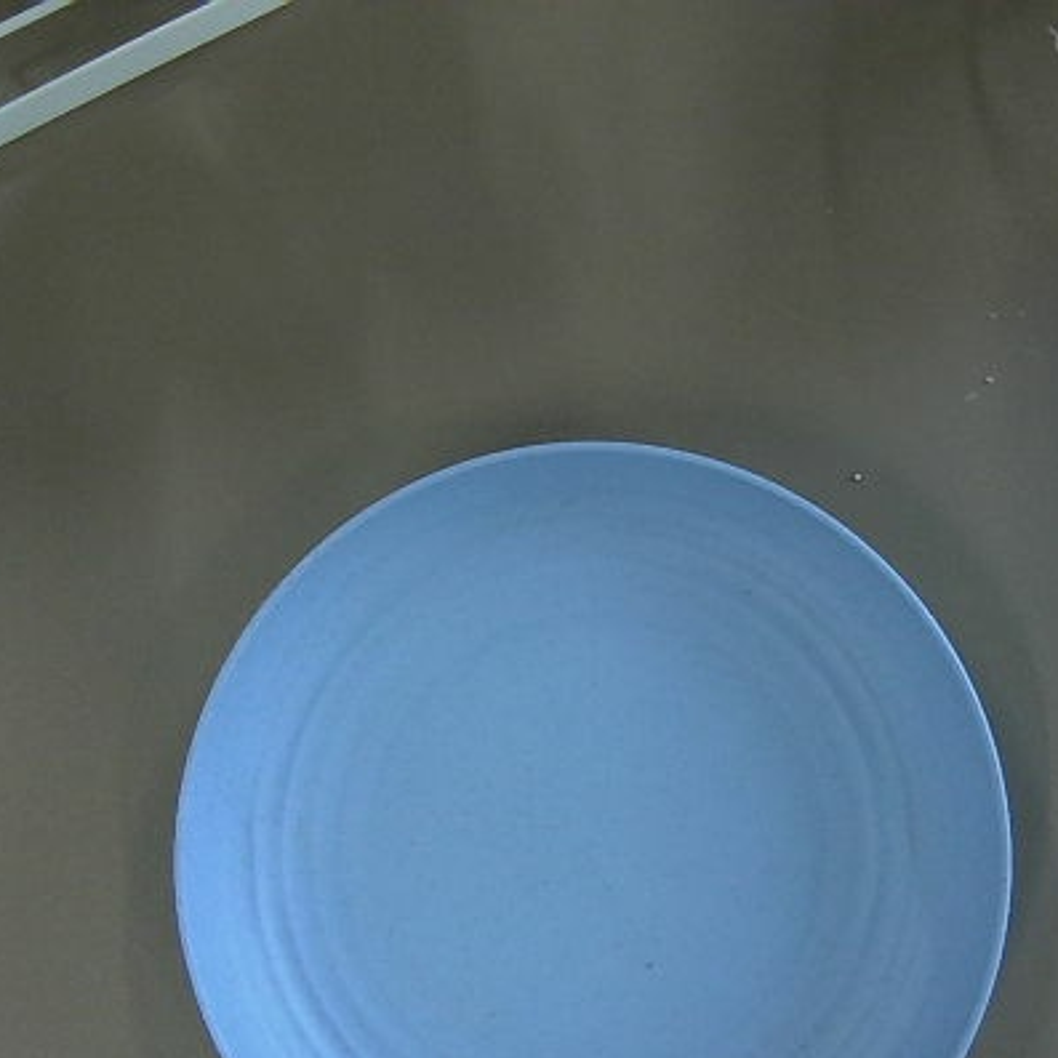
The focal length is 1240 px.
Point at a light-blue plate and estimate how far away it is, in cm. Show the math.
Location: (592, 856)
Edge pixels: (174, 860), (1011, 860)
Apparent span = 1011 - 174 = 837 px
Real span ≈ 23.0 cm
Distance from the camera = focal length · real span / apparent span = 1240 · 23.0 / 837 = 34.1 cm
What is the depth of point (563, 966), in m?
0.355
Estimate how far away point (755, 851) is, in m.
0.356
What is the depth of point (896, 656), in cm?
35.0
